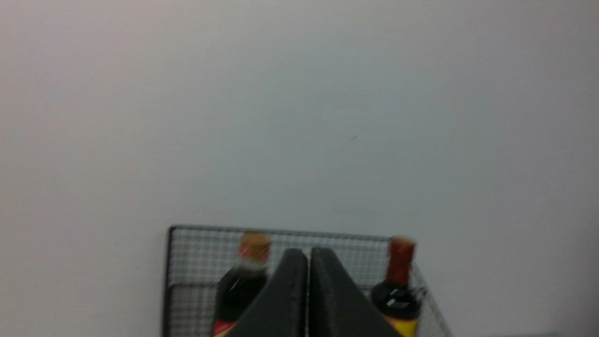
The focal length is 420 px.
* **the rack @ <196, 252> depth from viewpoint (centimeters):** 56
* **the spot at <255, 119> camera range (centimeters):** 54
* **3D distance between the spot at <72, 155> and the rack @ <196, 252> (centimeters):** 19
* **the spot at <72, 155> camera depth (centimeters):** 51
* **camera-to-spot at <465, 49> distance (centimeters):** 59
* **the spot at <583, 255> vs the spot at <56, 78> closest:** spot at <56, 78>
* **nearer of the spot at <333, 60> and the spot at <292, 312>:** spot at <292, 312>
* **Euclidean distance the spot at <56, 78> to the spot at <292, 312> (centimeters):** 51
